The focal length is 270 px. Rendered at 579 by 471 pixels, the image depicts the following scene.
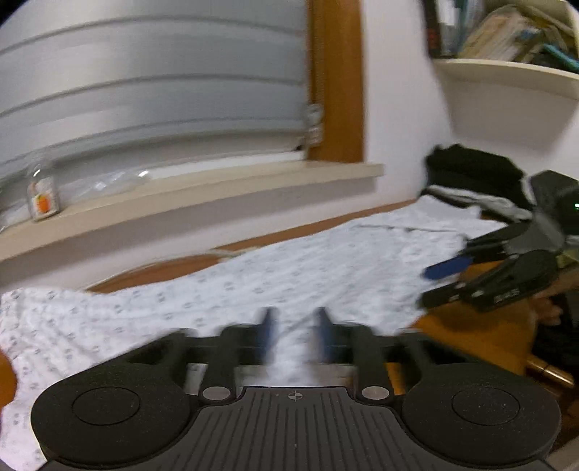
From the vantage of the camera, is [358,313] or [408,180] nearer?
[358,313]

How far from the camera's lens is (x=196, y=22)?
33.0 centimetres

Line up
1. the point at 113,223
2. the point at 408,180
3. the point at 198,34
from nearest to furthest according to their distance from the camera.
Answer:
the point at 113,223 → the point at 198,34 → the point at 408,180

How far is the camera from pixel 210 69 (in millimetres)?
387

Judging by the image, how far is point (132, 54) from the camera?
0.959 ft

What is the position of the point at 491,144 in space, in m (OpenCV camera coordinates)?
(0.732, -0.378, 0.781)

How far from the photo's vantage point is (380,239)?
0.437 m

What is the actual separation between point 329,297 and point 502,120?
99.0 cm

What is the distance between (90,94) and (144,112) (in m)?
0.105

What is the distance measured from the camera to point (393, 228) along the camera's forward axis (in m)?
0.487

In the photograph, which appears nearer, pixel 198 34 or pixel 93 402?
pixel 93 402

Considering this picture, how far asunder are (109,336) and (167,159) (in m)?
0.323

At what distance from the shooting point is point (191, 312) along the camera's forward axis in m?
0.258

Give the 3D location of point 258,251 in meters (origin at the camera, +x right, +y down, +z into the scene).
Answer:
(-0.056, 0.010, 0.391)

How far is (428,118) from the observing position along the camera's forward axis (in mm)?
729

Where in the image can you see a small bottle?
(43, 197)

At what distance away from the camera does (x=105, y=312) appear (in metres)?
0.235

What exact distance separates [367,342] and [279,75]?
0.543 meters
